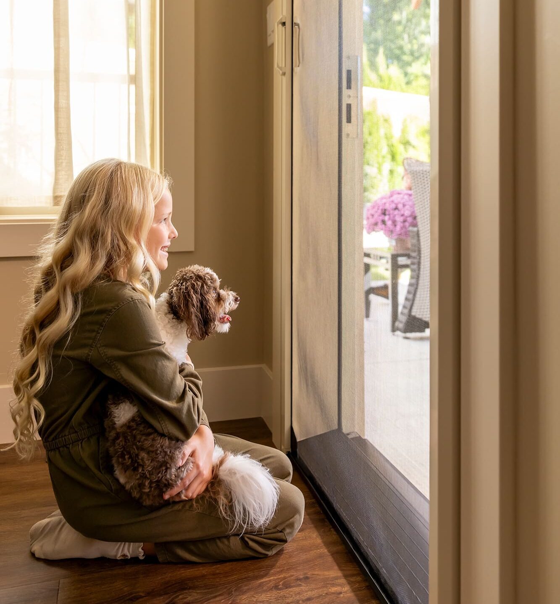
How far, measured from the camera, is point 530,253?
0.81 m

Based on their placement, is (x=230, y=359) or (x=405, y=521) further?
(x=230, y=359)

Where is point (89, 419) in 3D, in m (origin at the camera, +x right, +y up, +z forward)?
(-0.46, -0.28, 1.46)

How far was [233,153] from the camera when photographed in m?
2.50

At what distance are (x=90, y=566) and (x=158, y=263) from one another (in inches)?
30.6

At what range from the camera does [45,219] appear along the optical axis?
2.32m

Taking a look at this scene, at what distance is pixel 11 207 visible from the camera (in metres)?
2.33

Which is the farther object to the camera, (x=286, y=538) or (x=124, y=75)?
(x=124, y=75)

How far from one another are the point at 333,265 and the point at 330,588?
80 cm

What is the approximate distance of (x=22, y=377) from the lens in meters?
1.39

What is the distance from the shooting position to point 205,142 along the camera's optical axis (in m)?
2.46

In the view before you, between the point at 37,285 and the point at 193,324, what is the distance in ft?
1.31

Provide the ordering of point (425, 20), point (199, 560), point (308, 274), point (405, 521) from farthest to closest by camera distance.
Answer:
point (308, 274), point (199, 560), point (405, 521), point (425, 20)

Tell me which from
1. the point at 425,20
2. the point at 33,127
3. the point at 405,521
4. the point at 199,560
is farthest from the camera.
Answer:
the point at 33,127

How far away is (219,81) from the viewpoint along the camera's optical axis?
2.45m

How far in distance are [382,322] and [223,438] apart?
75 centimetres

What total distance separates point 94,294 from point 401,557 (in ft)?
2.90

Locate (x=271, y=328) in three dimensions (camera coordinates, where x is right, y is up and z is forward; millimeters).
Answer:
(-34, -109, 2498)

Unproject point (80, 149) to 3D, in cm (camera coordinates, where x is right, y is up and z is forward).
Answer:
(-77, 59, 235)

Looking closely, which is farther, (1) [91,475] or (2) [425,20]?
(1) [91,475]

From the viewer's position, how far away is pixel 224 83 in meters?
2.46

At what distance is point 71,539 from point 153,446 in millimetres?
406

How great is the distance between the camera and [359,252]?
147cm
